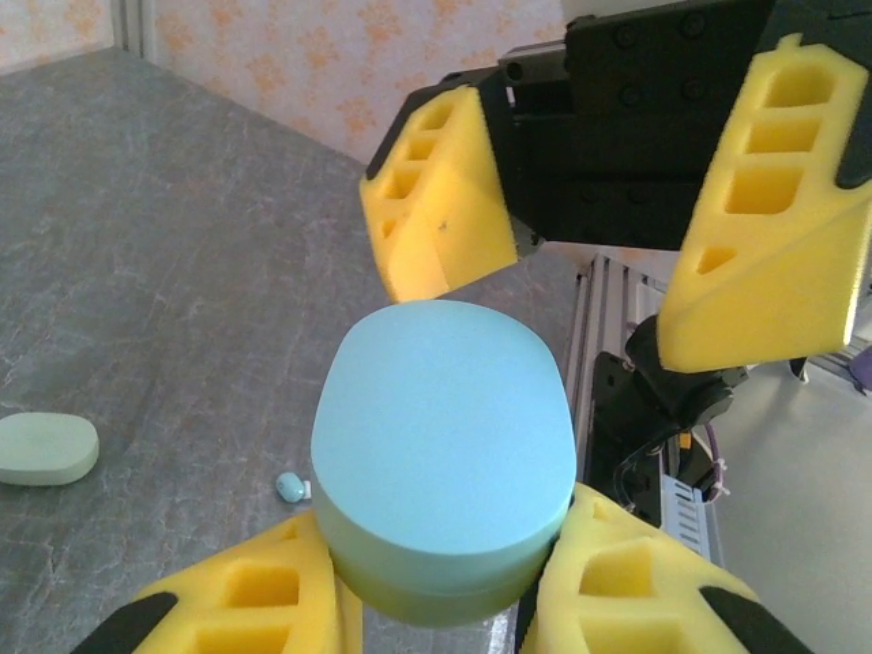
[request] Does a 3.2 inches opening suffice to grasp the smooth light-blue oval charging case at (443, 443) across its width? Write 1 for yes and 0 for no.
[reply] 1
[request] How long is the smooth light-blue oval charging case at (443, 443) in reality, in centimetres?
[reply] 5.4 centimetres
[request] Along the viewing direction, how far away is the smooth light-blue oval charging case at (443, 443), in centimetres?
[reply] 7.4 centimetres
